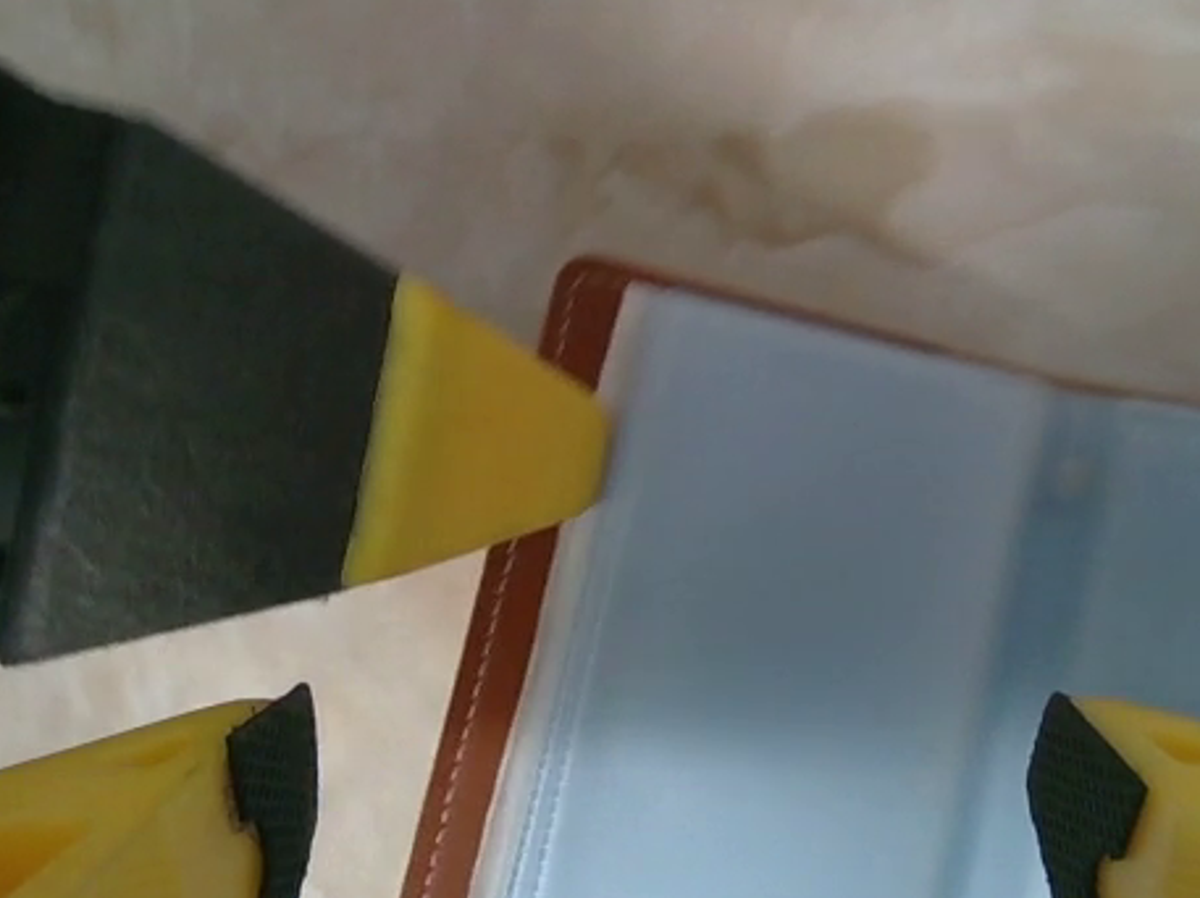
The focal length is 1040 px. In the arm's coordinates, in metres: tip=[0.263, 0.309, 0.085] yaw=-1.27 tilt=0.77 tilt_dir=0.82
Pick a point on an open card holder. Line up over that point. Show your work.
Open card holder: pixel (875, 613)
Going straight down, the gripper lands at: (837, 690)
Gap right in the image ≈ 0.005 m
Gap up in the image ≈ 0.010 m
Image right, in the arm's axes = (cos(yaw), sin(yaw)) = (cos(-1.27), sin(-1.27)) = (0.296, -0.955)
Image up, in the arm's axes = (-sin(yaw), cos(yaw)) = (0.955, 0.296)
Move = gap right × image right + gap up × image up = 0.005 × (0.296, -0.955) + 0.010 × (0.955, 0.296) = (0.011, -0.002) m
New position = tip + move = (0.263, 0.309) + (0.011, -0.002) = (0.274, 0.307) m
Distance to move = √(0.011² + (-0.002)²) = 0.011 m
Already lined up (within 0.02 m)? 0.011 < 0.02, so yes
